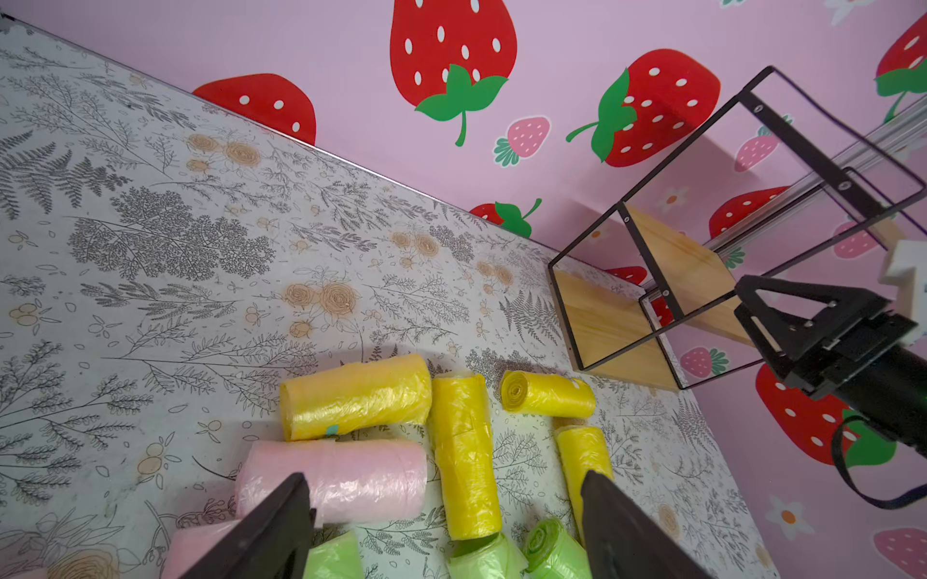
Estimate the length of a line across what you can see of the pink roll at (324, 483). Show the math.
Real size ≈ 13.7 cm
Opposite edges: (235, 483), (426, 483)
Size in pixels = 426 − 235 = 191 px
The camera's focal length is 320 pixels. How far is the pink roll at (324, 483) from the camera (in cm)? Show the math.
Depth = focal length × real size / size in pixels = 320 × 13.7 / 191 = 23.0 cm
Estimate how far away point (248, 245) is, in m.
0.350
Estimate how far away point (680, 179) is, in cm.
61.1
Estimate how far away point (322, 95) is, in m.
0.434
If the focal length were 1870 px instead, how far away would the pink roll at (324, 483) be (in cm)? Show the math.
Depth = focal length × real size / size in pixels = 1870 × 13.7 / 191 = 134.1 cm
